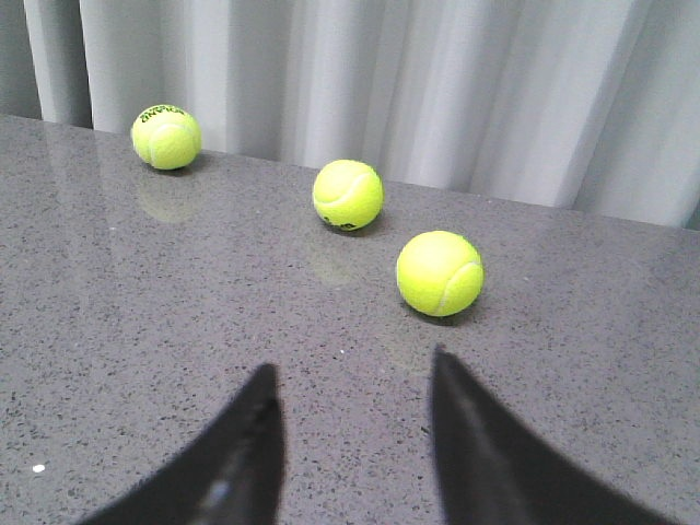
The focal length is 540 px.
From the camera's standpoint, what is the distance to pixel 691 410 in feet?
1.24

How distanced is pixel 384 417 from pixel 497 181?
1.369 feet

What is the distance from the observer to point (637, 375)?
1.319 feet

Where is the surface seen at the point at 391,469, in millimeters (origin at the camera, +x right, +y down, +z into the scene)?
(25, 124, 305)

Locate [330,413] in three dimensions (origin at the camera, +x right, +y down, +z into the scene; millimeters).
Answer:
(-10, 101, 332)

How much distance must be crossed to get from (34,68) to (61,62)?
0.05m

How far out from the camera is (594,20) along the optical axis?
546mm

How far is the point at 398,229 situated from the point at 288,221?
11.1cm

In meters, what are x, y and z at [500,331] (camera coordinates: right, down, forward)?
(0.121, 0.064, 0.424)

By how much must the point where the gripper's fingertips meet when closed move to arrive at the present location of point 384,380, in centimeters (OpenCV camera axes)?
(2.3, 5.6, 24.6)

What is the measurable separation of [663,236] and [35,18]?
0.74 m

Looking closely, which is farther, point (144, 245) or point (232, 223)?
point (232, 223)

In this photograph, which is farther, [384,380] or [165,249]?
[165,249]

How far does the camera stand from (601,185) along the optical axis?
665mm

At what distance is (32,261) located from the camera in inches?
16.54

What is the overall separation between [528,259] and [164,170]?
1.275 ft

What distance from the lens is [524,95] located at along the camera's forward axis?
61.3 cm

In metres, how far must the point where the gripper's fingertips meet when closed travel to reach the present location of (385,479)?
0.21

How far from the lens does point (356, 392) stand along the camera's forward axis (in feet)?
1.15

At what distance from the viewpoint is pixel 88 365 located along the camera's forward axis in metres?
0.34

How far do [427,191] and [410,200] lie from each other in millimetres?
36

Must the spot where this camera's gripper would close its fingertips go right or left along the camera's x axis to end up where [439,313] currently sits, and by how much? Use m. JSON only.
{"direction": "right", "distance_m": 0.067}

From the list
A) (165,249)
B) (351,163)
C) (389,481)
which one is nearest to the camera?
(389,481)

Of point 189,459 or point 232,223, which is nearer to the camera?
point 189,459

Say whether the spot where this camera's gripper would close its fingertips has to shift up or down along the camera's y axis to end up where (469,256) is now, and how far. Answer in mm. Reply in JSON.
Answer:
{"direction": "up", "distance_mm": 27}

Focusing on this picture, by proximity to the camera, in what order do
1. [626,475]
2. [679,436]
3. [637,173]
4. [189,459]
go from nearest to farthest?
[189,459] < [626,475] < [679,436] < [637,173]

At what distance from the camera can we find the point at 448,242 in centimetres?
40.9
